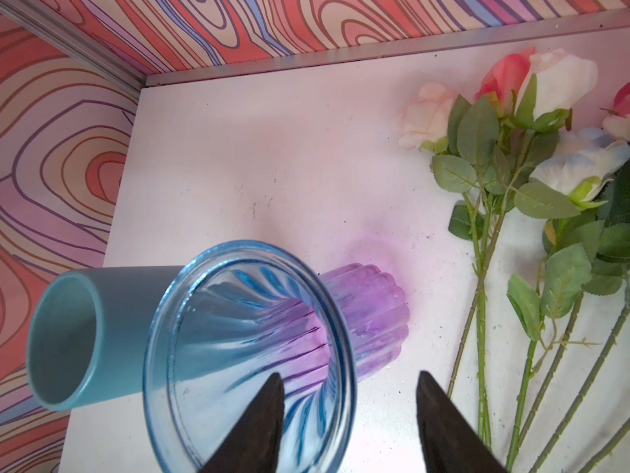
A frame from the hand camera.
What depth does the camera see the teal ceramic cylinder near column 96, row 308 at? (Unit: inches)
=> I'd say 5.6 inches.
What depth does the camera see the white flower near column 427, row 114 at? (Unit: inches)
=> I'd say 10.7 inches.
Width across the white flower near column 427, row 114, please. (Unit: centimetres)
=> 4.6 centimetres or so.
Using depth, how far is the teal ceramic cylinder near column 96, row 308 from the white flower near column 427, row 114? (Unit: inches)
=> Roughly 11.7 inches.
